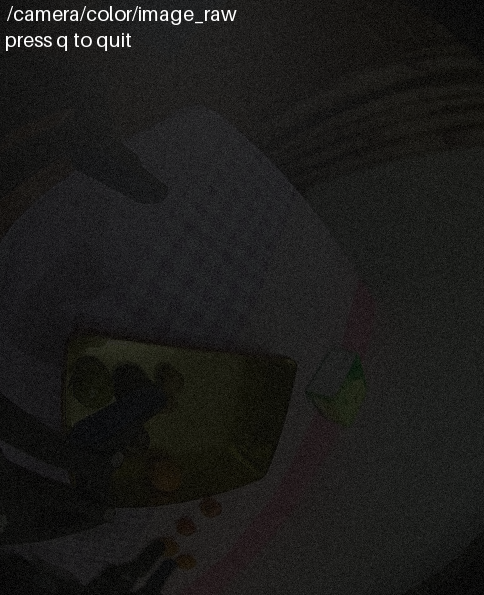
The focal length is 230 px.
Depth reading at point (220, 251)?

About 245 mm from the camera.

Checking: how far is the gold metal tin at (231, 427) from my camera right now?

Close to 255 mm.

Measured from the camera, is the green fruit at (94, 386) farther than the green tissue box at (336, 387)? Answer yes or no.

No.

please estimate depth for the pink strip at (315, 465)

Close to 397 mm.

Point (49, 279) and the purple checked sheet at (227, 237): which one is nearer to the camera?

Point (49, 279), I think.

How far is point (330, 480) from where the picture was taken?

Around 368 mm.

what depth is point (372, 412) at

Maybe 401 mm.

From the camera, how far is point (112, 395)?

Looks like 156 mm.

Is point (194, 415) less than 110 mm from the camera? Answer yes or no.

No.

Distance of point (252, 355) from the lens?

Looks like 211 mm.

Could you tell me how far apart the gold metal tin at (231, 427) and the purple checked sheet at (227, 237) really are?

Approximately 231 mm.

